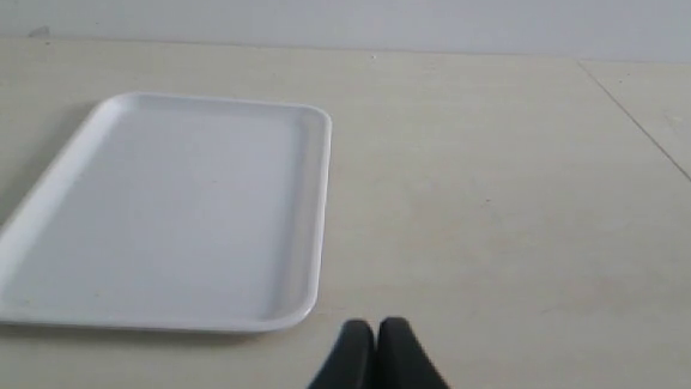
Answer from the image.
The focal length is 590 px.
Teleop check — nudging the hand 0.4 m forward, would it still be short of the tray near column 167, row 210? no
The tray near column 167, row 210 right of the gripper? no
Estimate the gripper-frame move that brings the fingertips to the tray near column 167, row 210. left 0.146 m / down 0.078 m / forward 0.289 m
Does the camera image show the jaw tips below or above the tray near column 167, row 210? below
